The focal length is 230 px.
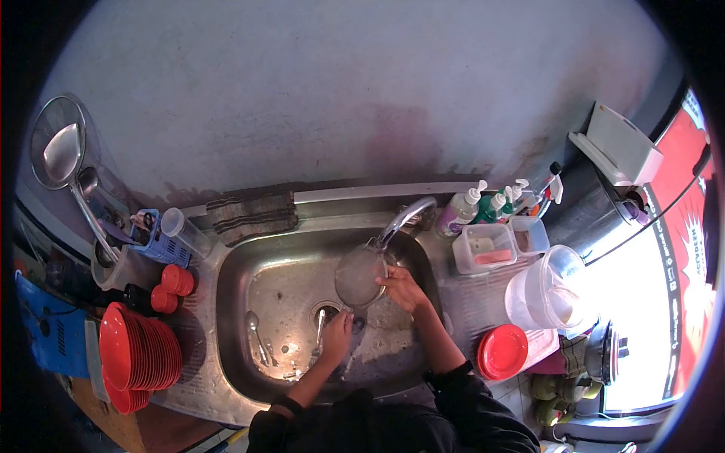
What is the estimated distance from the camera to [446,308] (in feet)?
1.729

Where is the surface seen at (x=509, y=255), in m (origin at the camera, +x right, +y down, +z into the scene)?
(0.348, 0.057, 0.487)

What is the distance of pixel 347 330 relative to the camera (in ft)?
1.529

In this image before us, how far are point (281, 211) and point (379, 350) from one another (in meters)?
0.455

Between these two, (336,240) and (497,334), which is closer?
(497,334)

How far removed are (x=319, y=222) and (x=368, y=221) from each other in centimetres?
13.0

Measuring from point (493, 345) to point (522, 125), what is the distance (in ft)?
1.993

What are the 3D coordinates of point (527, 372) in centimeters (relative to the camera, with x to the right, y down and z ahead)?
(96.0, 84.1, 94.5)

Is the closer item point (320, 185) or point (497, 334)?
point (497, 334)

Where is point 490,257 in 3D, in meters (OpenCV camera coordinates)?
(0.291, 0.060, 0.488)

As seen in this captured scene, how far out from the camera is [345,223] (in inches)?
23.48

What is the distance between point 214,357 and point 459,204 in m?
0.699

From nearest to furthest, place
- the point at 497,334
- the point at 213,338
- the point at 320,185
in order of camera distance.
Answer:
the point at 213,338, the point at 497,334, the point at 320,185

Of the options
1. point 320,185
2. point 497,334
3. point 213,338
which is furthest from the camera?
point 320,185

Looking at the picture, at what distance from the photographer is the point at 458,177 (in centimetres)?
70.0

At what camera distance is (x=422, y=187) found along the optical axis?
0.553m

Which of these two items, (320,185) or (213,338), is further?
(320,185)

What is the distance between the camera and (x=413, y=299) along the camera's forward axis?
42.0cm

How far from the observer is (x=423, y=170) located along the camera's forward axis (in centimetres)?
65.8

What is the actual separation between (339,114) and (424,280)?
46.7cm

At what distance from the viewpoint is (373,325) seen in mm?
628

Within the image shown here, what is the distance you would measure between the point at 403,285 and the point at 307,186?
38.5 cm

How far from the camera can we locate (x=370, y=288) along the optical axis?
457 mm
